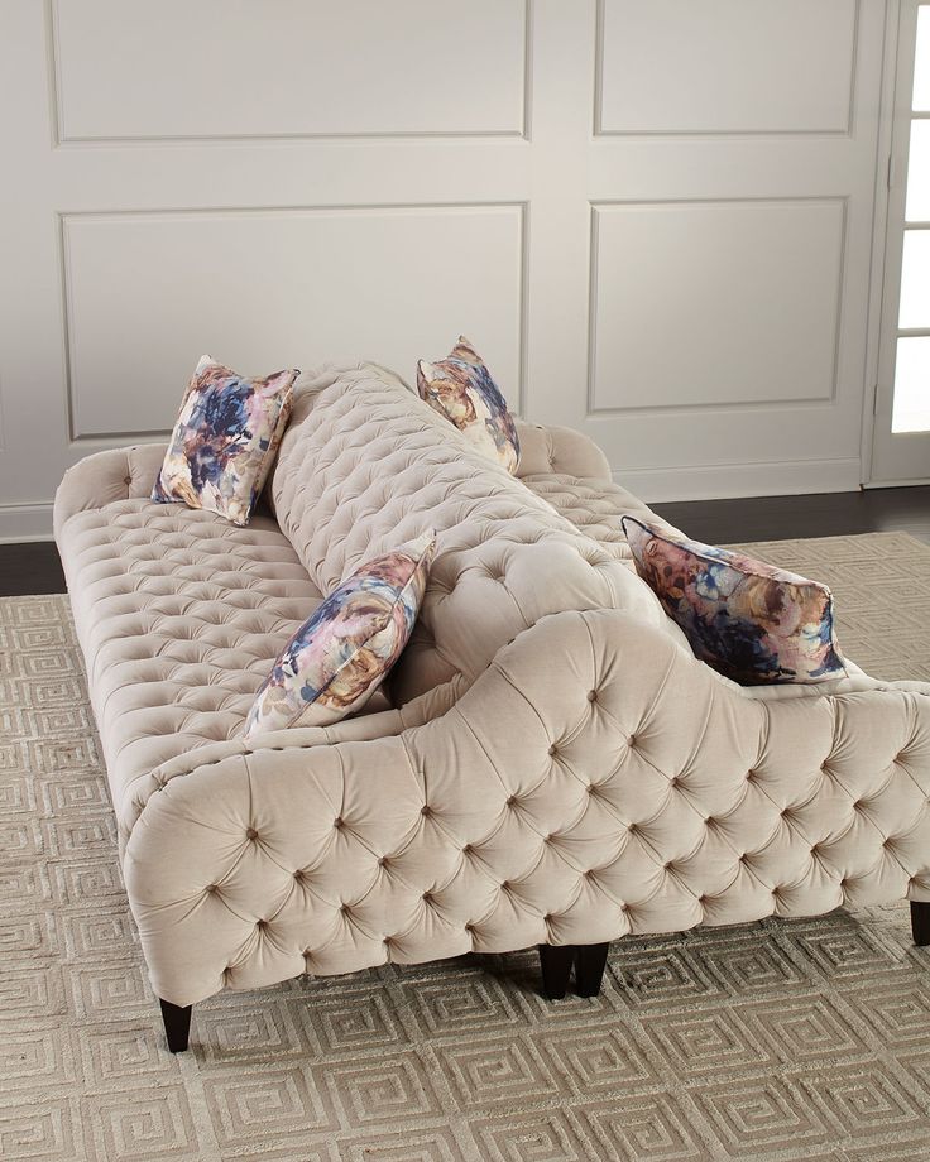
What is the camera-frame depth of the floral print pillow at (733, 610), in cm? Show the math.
Edge pixels: (623, 516), (844, 672)
Physical size parallel to the image plane ≈ 45.1 cm
Size in pixels = √((844 − 623)² + (672 − 516)²) = 271 px
Focal length ≈ 1520 px
Distance from the camera = focal length × physical size ÷ size in pixels = 1520 × 45.1 ÷ 271 = 253.0 cm
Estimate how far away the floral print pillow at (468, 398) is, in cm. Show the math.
Edge pixels: (444, 356), (513, 475)
Physical size parallel to the image plane ≈ 36.7 cm
Size in pixels = √((513 − 444)² + (475 − 356)²) = 138 px
Distance from the camera = focal length × physical size ÷ size in pixels = 1520 × 36.7 ÷ 138 = 404.2 cm
